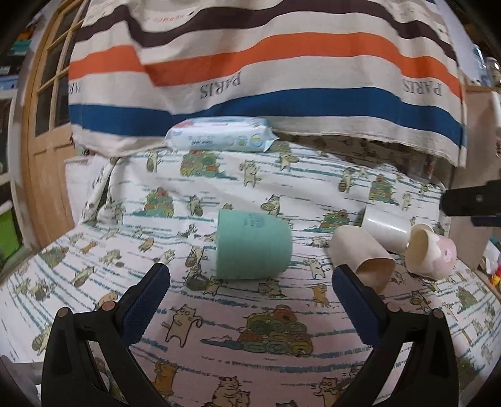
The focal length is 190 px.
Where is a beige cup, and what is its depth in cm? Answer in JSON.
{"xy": [352, 246], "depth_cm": 22.8}
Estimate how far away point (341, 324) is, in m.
0.173
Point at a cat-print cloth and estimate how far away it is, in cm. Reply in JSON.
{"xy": [279, 341], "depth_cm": 15.7}
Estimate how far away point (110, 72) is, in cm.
24.7
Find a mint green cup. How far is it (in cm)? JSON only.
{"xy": [254, 243], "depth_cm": 20.9}
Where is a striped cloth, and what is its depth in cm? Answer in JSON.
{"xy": [371, 69], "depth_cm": 24.7}
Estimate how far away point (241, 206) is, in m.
0.380
